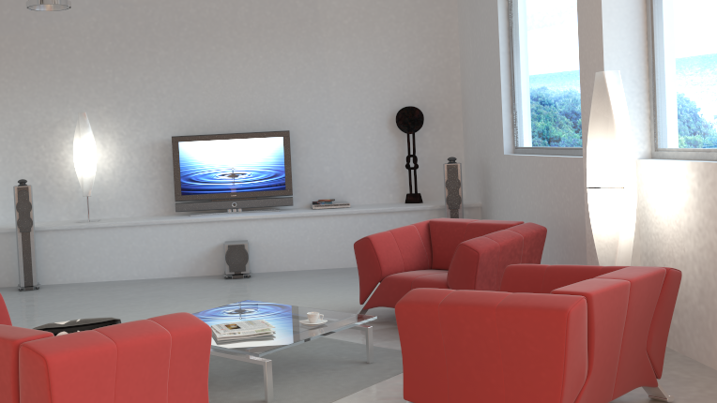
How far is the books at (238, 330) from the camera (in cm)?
507.7
